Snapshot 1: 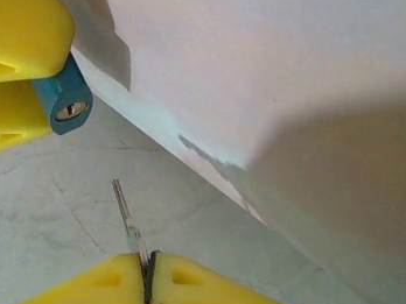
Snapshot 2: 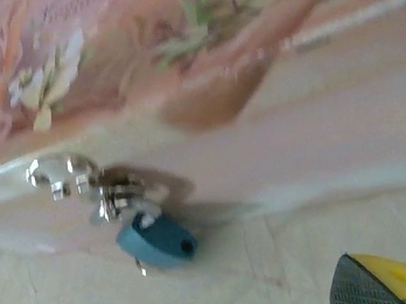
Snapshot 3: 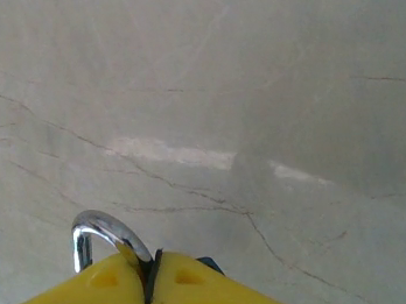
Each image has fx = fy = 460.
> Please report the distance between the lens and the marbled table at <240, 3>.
104 mm
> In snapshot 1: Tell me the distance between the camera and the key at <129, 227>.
194 mm
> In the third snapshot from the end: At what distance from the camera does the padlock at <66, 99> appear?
99 mm
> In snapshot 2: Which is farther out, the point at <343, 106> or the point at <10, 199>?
The point at <10, 199>
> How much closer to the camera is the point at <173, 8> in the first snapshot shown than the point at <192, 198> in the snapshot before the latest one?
87 mm
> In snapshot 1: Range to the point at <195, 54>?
73 mm
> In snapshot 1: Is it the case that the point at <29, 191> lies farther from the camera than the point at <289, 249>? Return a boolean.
True
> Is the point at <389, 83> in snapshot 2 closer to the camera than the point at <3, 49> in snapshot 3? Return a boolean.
True
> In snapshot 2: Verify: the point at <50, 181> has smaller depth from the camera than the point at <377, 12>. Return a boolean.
False
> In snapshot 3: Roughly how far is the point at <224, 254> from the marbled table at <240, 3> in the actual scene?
71 mm
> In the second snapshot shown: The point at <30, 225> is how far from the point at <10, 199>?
34 mm
